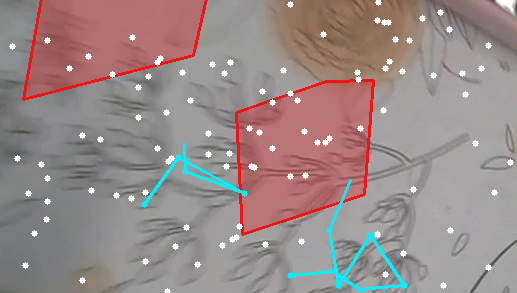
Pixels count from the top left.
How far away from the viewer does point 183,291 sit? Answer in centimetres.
It's roughly 14.9 cm from the lens.
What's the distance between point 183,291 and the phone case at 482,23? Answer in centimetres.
About 10.1 cm.
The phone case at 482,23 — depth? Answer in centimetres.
I'd estimate 16.1 cm.
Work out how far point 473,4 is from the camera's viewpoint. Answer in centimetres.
Looks like 15.6 cm.
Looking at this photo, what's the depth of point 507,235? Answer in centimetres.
The camera is 16.8 cm from point 507,235.
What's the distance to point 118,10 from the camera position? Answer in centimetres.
Its depth is about 14.5 cm.
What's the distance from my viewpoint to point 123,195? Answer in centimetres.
The camera is 14.6 cm from point 123,195.
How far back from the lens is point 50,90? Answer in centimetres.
Around 14.2 cm.
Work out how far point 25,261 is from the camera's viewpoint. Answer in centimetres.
14.2 cm from the camera.
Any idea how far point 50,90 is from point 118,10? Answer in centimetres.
It's about 2.3 cm.
